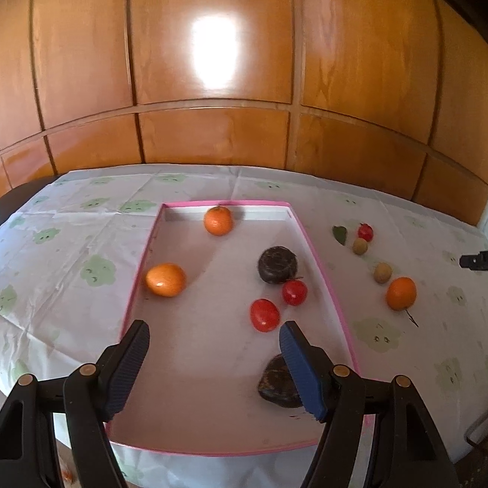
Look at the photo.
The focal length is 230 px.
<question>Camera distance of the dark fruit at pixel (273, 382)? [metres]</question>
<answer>Maybe 0.146 metres.</answer>
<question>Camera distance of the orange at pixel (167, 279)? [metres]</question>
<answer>Maybe 0.218 metres.</answer>
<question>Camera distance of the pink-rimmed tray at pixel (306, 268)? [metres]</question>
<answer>Maybe 0.258 metres.</answer>
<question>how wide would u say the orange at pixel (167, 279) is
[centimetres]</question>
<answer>About 4.2 centimetres.</answer>
